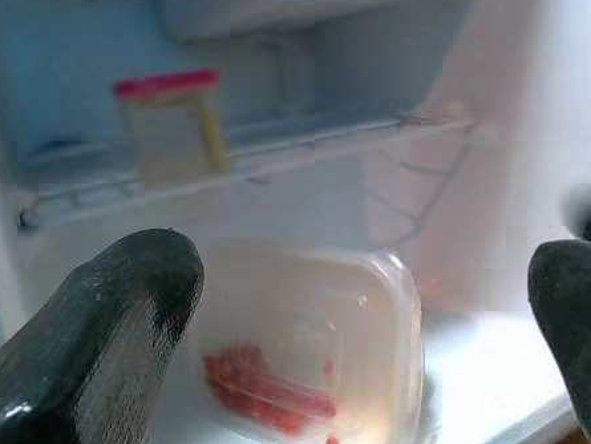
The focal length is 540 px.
The spot at pixel column 521, row 235 sits 417mm from the camera.
From where the picture was taken, the container at pixel column 315, row 364 is about 358mm away.
As the crow flies, the spot at pixel column 348, row 259 to the container at pixel column 315, row 364 is 84mm.
The distance between the camera and the spot at pixel column 132, row 330 comes out to 74mm.
